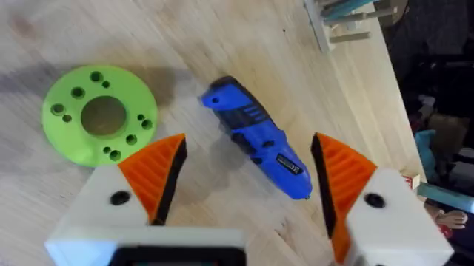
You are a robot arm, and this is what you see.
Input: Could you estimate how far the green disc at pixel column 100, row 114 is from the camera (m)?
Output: 0.243 meters.
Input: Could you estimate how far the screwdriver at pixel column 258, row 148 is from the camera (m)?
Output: 0.309 meters.
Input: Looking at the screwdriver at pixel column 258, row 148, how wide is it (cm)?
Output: 4.6 centimeters.
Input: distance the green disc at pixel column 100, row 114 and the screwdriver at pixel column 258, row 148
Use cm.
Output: 16.4 centimeters.
